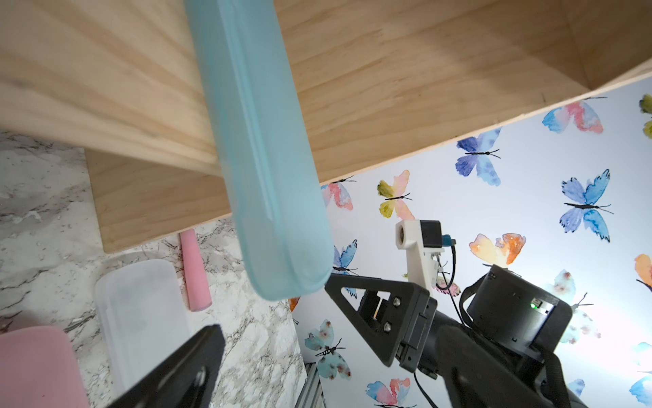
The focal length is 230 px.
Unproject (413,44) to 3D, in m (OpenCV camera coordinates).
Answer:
(0.065, -0.119, 0.177)

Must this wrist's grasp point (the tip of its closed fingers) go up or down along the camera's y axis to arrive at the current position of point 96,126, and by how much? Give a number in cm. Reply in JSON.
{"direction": "up", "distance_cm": 6.8}

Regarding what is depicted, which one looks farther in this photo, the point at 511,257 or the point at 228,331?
the point at 511,257

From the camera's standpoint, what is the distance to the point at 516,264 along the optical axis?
526 mm

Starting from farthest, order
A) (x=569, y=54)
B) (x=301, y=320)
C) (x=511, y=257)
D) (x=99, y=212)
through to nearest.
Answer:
(x=301, y=320) → (x=511, y=257) → (x=99, y=212) → (x=569, y=54)

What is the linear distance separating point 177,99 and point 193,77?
0.015 m

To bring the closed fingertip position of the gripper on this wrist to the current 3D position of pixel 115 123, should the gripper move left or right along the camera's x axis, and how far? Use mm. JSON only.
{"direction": "left", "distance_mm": 54}

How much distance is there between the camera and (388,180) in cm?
59.4

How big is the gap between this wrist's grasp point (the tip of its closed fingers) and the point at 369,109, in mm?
155

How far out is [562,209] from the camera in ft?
1.663

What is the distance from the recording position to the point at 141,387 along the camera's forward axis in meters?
0.063

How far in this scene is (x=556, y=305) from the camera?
7.75 inches

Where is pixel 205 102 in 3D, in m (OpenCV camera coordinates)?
(-0.048, -0.039, 0.089)

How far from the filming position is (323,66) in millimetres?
191

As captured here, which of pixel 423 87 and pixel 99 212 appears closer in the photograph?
pixel 423 87

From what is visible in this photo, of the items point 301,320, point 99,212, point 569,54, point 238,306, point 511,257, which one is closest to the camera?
point 569,54

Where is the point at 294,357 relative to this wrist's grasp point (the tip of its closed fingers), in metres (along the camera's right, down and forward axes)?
(-0.085, 0.287, 0.457)

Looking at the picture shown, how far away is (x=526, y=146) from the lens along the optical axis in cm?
52.4

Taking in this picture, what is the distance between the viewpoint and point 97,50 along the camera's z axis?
5.6 centimetres

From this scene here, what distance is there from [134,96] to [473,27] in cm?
21.3

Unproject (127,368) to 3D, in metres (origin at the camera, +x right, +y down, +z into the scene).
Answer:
(-0.191, 0.142, 0.216)

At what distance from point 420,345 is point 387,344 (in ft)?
0.079

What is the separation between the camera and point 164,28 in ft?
0.253

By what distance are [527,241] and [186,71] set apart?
2.227 ft

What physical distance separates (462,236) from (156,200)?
594 millimetres

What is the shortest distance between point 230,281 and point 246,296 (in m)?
0.049

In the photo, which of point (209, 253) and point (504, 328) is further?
point (209, 253)
